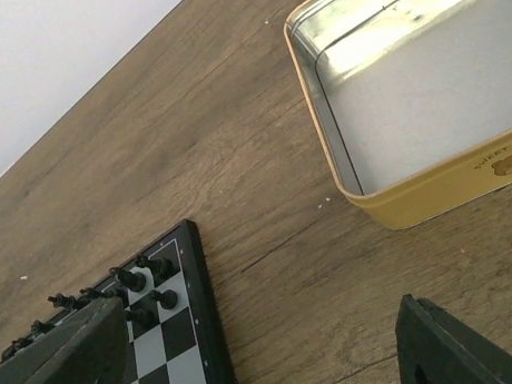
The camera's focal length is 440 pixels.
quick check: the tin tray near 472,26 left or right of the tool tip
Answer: right
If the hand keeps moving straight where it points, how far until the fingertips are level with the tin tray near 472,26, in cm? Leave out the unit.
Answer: 25.8
